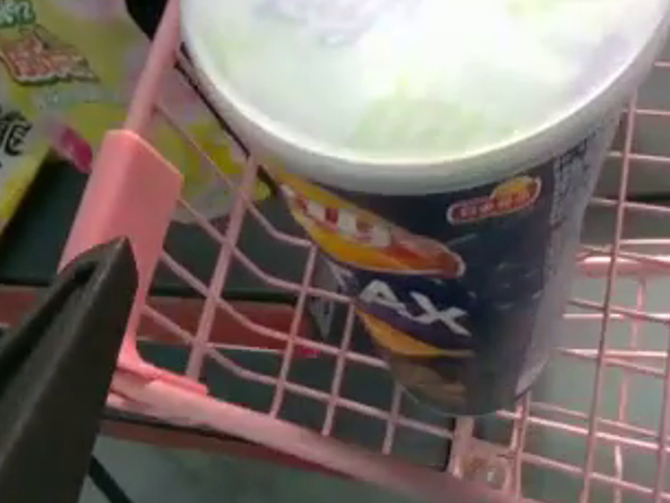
Please give distance of the spot at (x=482, y=27) from the spot at (x=86, y=119).
[A] 551 mm
[B] 364 mm
-> B
Depth ordering question: the spot at (x=482, y=27) in front of the spot at (x=86, y=119) relative to the camera?
[A] Yes
[B] No
-> A
The spot at (x=374, y=288) and the spot at (x=251, y=304): which one is nearer to the camera?
[A] the spot at (x=251, y=304)
[B] the spot at (x=374, y=288)
-> B
What's the distance from my viewpoint to the spot at (x=253, y=117)?
[A] 99 mm
[B] 204 mm
-> A
Q: distance between the spot at (x=374, y=288) and the spot at (x=34, y=104)?
[A] 81 mm
[B] 337 mm
[C] 130 mm
[D] 209 mm
-> B
Which one is farther, camera-wise: the spot at (x=570, y=29) or the spot at (x=34, y=104)?
[A] the spot at (x=34, y=104)
[B] the spot at (x=570, y=29)
-> A
Find the distance between the spot at (x=570, y=29) and the spot at (x=251, y=304).
[A] 365 mm
[B] 213 mm
-> A
